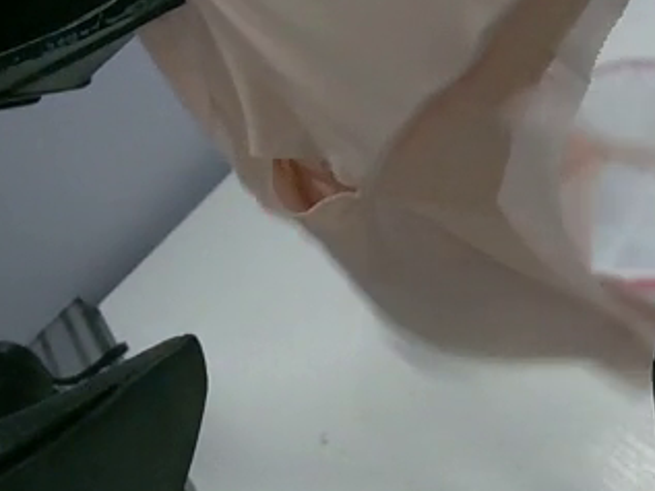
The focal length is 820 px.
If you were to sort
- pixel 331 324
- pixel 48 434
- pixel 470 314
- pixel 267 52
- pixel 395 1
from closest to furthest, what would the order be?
pixel 48 434, pixel 395 1, pixel 267 52, pixel 470 314, pixel 331 324

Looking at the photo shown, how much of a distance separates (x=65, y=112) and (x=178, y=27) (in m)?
0.643

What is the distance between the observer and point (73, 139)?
809mm

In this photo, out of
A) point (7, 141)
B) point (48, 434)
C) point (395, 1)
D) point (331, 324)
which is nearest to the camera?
point (48, 434)

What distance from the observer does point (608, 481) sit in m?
0.352

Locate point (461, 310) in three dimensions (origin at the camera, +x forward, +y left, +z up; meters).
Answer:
(0.202, -0.034, -0.016)

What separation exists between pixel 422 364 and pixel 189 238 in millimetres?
375

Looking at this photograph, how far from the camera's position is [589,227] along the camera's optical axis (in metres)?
0.460

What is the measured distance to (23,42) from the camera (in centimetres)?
20.0

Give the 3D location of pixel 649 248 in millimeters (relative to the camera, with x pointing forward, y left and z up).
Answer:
(422, -175, -2)

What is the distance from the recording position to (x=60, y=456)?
0.102 m

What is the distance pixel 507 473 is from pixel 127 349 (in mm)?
425

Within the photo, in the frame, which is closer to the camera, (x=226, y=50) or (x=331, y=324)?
(x=226, y=50)

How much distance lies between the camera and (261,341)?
609mm

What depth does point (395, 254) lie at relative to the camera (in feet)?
0.638

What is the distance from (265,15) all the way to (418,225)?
0.055 meters

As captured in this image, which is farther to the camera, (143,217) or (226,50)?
(143,217)

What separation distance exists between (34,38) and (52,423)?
12.1 cm

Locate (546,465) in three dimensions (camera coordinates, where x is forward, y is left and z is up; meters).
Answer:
(0.379, -0.105, -0.106)

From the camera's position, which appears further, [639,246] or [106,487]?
[639,246]

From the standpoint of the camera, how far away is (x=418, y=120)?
15.8 cm

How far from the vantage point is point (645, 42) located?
539 mm
